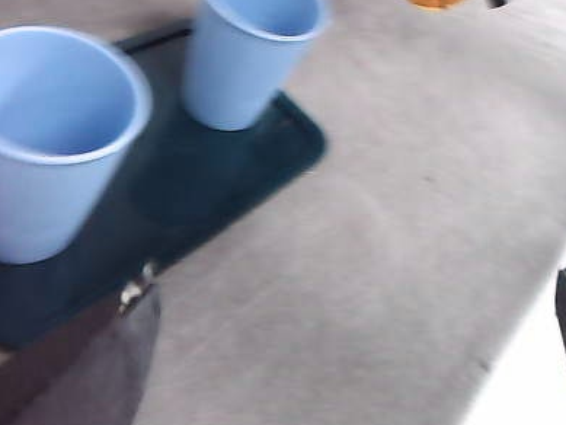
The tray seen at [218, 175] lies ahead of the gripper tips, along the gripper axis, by 31.4 cm.
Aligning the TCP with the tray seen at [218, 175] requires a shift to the left.
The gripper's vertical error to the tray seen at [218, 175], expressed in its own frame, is 11.7 cm down.
